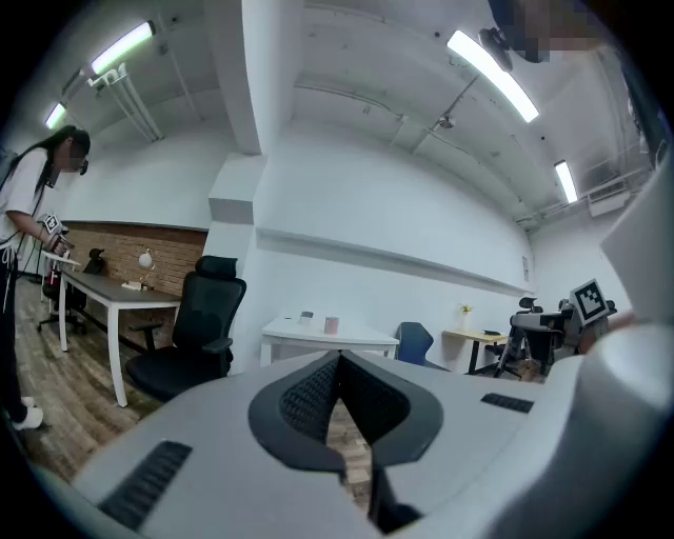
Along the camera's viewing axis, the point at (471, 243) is 183 centimeters out.
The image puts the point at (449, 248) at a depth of 169 centimeters.
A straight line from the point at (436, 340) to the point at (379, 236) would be 141 centimeters long.
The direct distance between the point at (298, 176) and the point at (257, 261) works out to 94 centimeters.
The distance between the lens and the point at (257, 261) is 138 centimeters.
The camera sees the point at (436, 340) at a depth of 162 centimeters.
